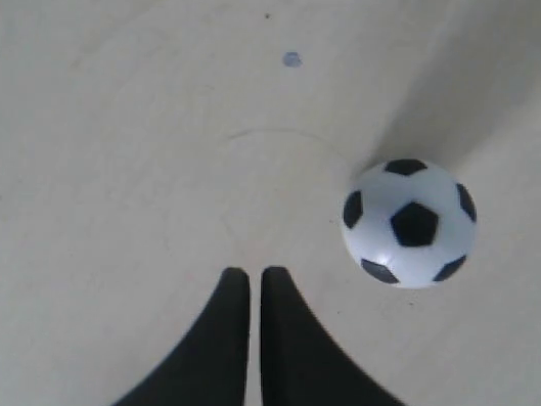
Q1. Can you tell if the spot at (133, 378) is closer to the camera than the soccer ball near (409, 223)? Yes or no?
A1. No.

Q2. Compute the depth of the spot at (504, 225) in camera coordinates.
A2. 17 centimeters.

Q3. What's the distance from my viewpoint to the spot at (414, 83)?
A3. 14 centimeters.

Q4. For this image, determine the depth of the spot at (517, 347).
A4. 21 centimeters.

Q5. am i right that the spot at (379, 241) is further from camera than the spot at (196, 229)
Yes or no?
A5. No.

